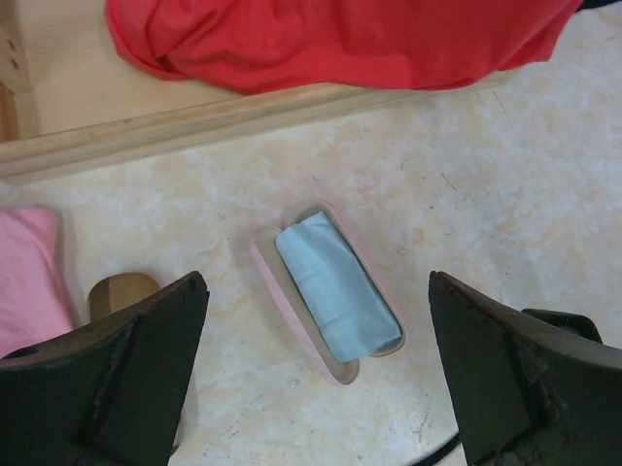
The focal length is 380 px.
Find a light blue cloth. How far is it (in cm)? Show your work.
Location: (357, 324)
Edges: (303, 220), (372, 352)
Apparent size = √((372 - 303)² + (352 - 220)²) = 149 px
True size ≈ 13.9 cm
Depth = focal length × true size / apparent size = 380 × 13.9 / 149 = 35.4 cm
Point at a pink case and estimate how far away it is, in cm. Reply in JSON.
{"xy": [284, 290], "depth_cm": 33.0}
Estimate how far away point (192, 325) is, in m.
0.13
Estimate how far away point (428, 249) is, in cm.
40.7
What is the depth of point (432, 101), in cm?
45.4
